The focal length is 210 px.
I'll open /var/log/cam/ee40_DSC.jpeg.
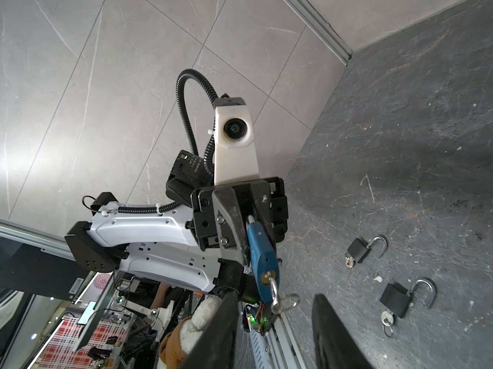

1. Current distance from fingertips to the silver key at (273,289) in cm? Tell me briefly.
Roughly 3.4 cm.
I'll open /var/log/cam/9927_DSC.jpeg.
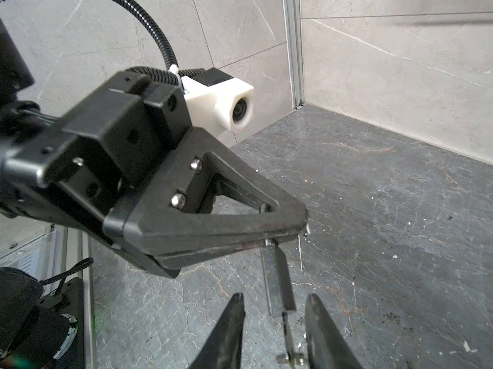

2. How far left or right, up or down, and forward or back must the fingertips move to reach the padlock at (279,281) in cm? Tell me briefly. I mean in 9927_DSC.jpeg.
I'd say 0.3 cm right, 0.8 cm up and 0.5 cm forward.
